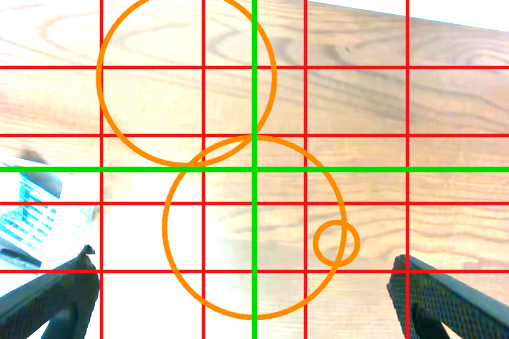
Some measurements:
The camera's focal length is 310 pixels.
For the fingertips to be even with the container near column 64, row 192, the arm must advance 201 mm.
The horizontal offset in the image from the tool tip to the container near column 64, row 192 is 184 mm left.
